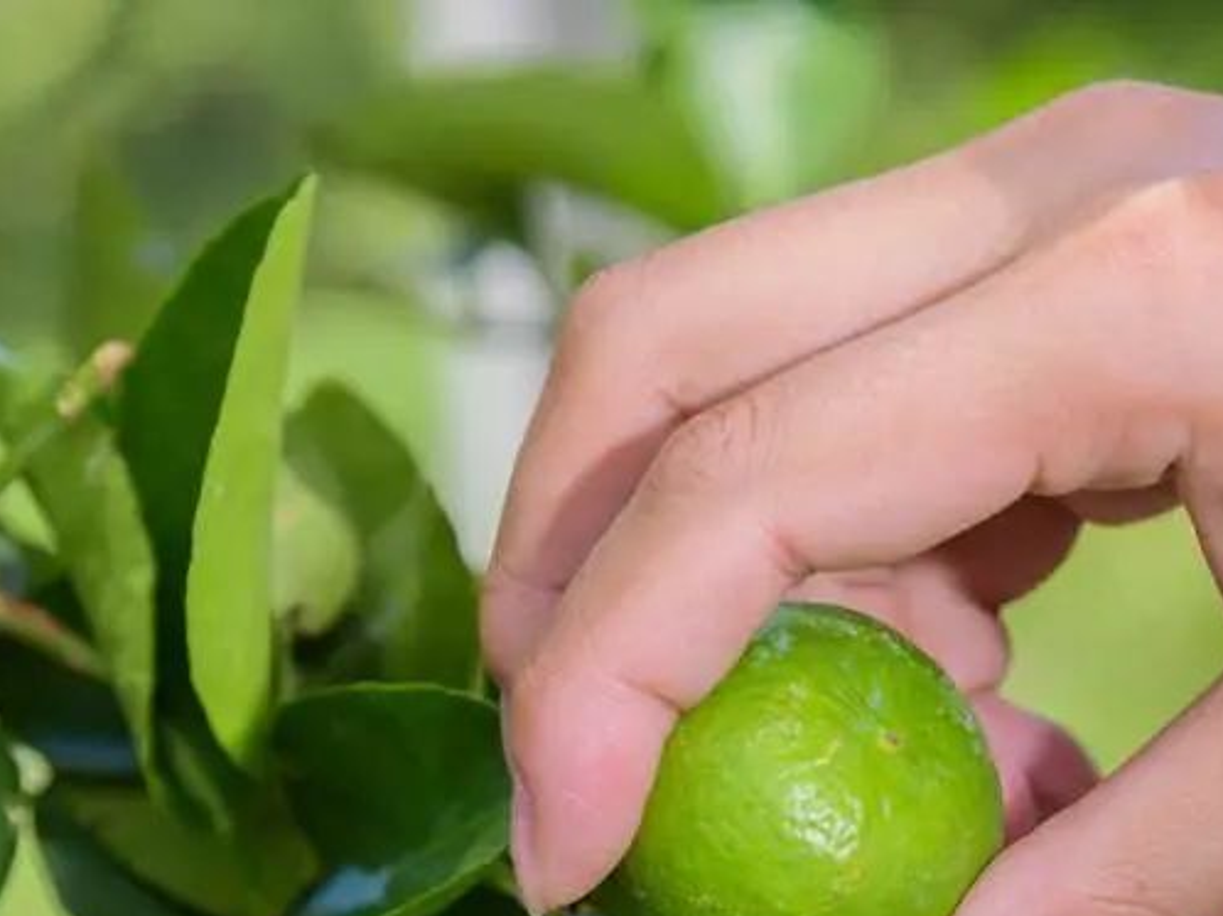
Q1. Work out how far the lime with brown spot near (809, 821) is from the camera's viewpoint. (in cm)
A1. About 49.5cm.

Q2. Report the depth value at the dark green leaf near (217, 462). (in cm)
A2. About 49.8cm.

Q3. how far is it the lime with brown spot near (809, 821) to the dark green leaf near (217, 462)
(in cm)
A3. About 7.5cm.

